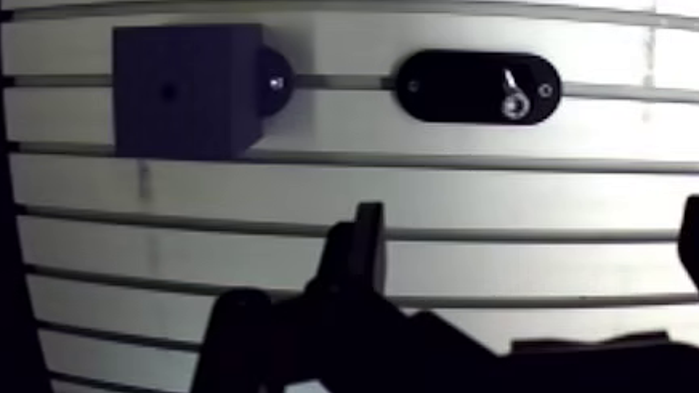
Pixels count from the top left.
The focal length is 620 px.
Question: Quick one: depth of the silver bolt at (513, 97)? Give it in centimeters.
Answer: 37.8

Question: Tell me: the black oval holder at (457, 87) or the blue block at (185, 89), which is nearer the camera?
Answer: blue block

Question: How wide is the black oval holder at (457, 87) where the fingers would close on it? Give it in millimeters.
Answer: 44

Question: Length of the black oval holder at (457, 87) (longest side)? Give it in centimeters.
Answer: 10.7

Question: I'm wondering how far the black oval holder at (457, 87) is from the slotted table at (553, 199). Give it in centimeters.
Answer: 10.1

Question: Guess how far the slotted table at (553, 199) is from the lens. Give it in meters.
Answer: 0.406

